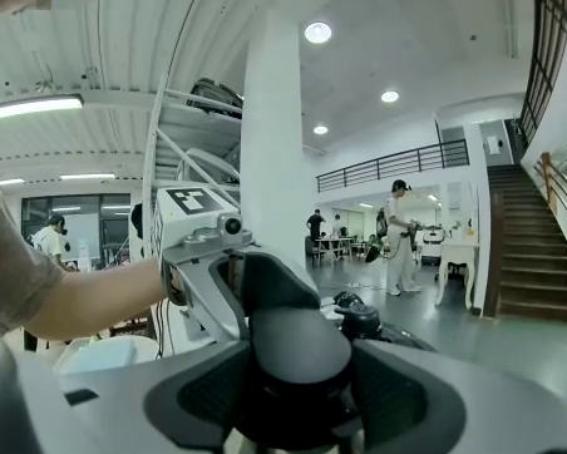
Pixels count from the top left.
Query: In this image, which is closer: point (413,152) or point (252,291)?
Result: point (252,291)
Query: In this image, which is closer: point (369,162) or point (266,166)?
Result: point (266,166)
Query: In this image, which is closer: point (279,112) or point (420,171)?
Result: point (279,112)
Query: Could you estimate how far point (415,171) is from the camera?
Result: roughly 515 cm
